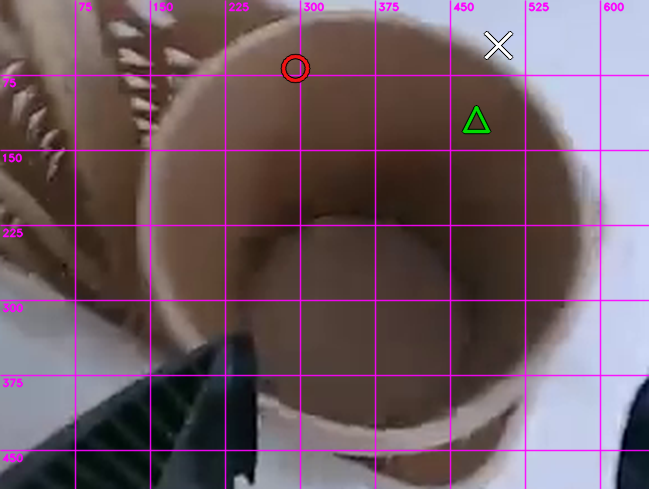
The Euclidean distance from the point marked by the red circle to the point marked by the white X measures 18.0 centimeters.
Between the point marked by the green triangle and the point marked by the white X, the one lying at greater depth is the point marked by the white X.
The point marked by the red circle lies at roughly 19.8 centimeters from the camera.
